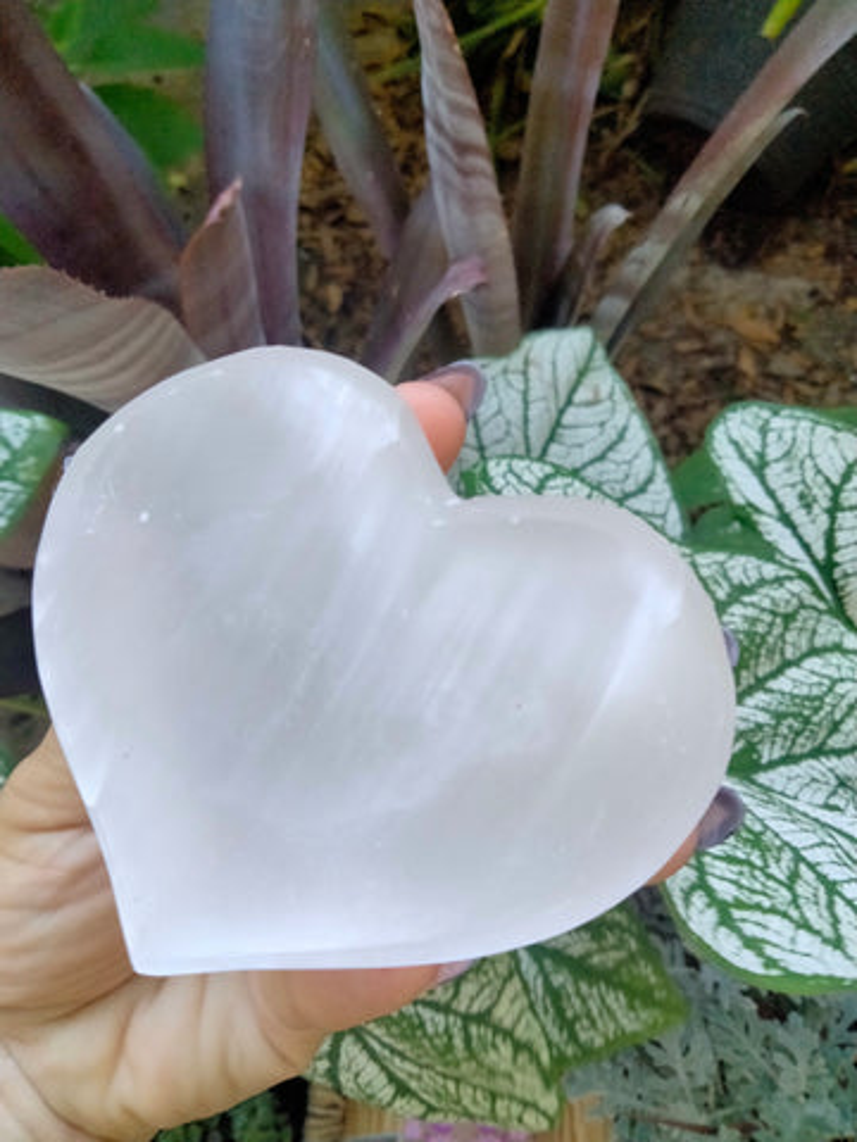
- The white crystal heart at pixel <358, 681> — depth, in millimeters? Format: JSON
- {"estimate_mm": 268}
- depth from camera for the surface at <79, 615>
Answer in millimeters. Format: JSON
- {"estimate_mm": 272}
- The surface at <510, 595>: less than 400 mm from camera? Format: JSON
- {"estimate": true}
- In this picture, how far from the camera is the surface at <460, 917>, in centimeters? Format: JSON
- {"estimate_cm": 26.6}
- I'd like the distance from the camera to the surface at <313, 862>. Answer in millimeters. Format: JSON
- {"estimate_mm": 269}
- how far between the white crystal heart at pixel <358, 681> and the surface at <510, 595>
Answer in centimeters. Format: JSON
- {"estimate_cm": 2.6}
